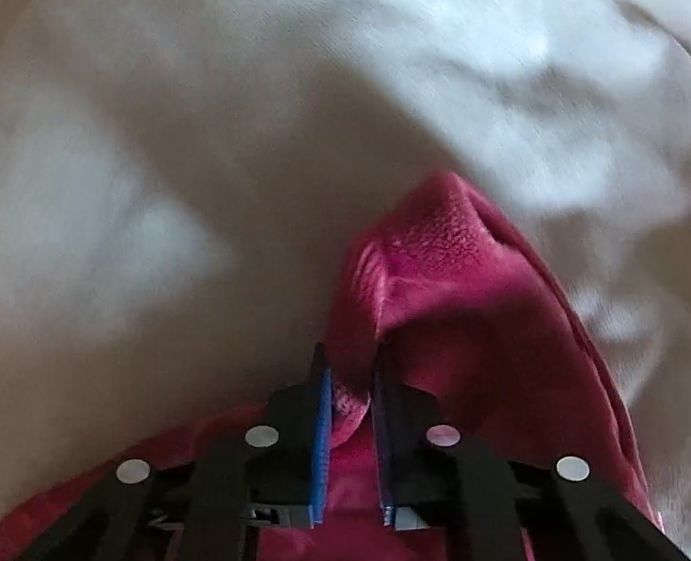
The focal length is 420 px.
[INFO] 3D distance between the pants @ (453, 276) and the point at (119, 372) (cm): 13.2
[INFO] sensor-to-pants @ (453, 276) distance (cm): 11.8
[INFO] front-most of the point at (119, 372), the point at (407, 246): point at (407, 246)
